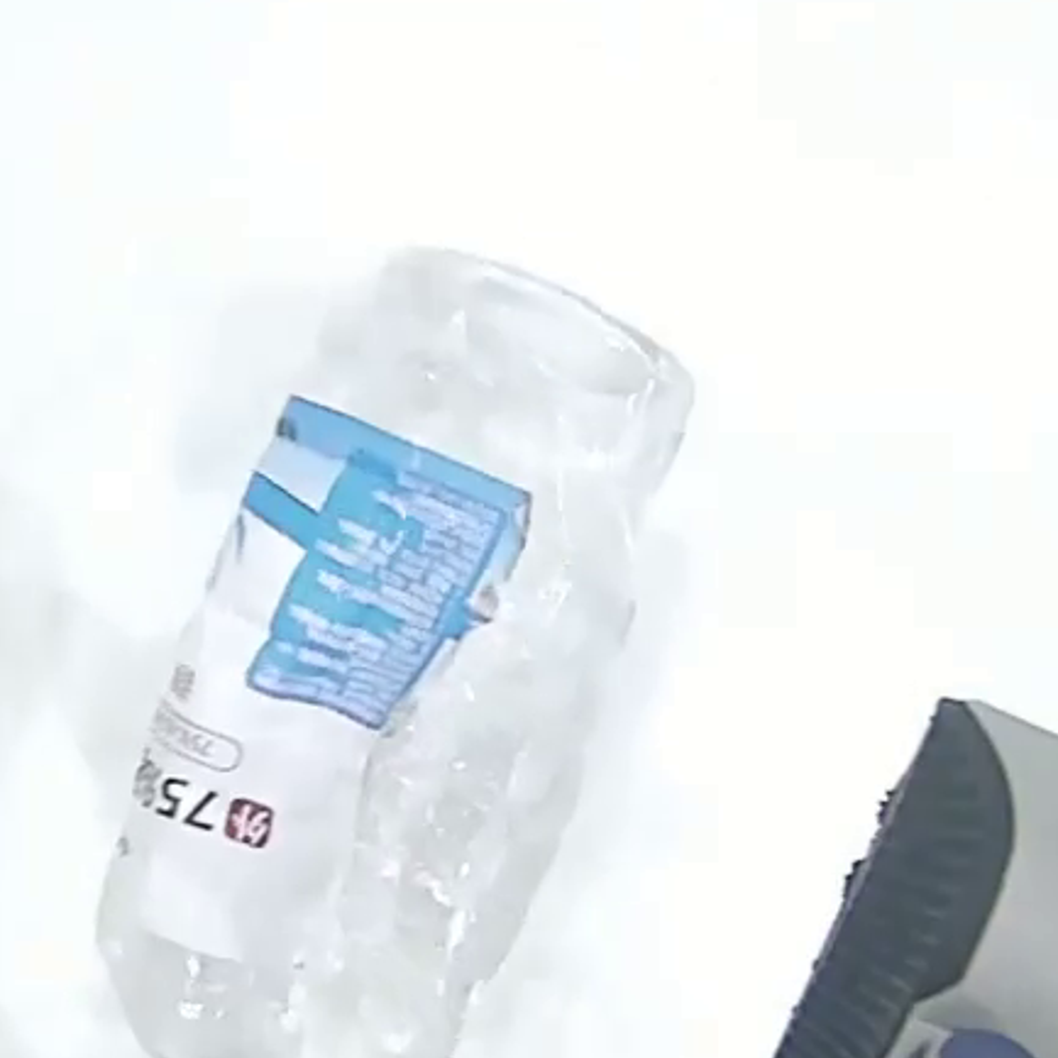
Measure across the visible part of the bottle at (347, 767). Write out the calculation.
Real span ≈ 7.4 cm
Edge pixels: (162, 690), (552, 854)
Span in the image = √((552 - 162)² + (854 - 690)²) = 423 px
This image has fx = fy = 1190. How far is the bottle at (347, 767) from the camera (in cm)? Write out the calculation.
Depth = focal length × real span / span in the image = 1190 × 7.4 / 423 = 20.8 cm
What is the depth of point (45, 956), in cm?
24.1
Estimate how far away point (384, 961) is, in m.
0.201
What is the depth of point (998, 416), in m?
0.236
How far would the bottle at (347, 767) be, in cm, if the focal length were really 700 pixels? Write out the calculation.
Depth = focal length × real span / span in the image = 700 × 7.4 / 423 = 12.2 cm
